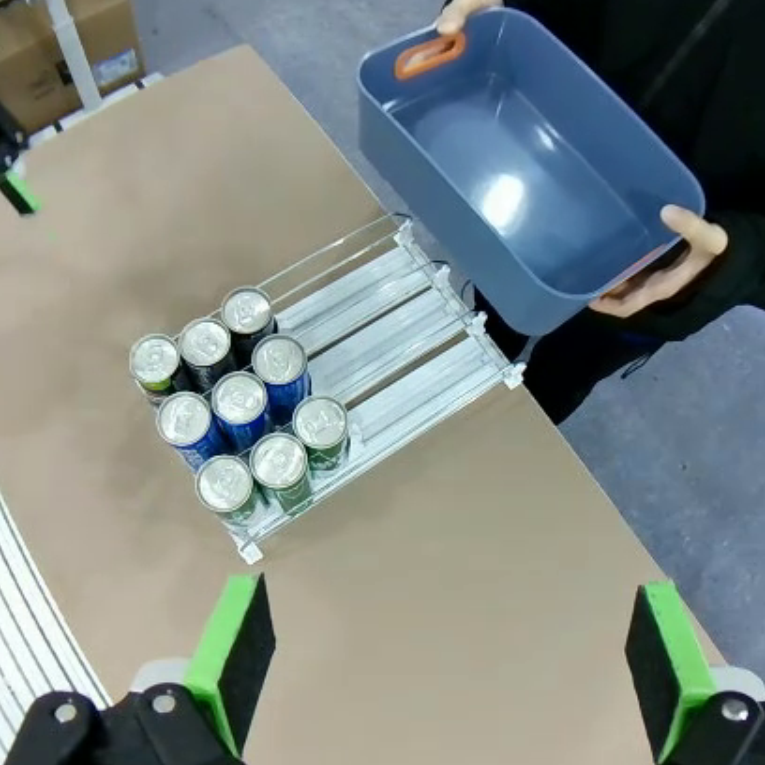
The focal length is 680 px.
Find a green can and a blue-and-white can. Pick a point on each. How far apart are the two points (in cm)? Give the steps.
Green can: at (278, 456), depth ≈ 59.5 cm
Blue-and-white can: at (186, 426), depth ≈ 59.0 cm
Gap across the image ≈ 9.1 cm
Depth gap = 59.5 - 59.0 = 0.5 cm
Straight-line distance = √(gap across the image² + depth gap²) = √(9.1² + 0.5²) = 9.1 cm
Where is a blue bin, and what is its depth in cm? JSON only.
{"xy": [540, 182], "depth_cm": 61.2}
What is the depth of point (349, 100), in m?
1.972
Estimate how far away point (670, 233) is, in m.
0.564
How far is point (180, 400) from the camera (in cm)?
59.6
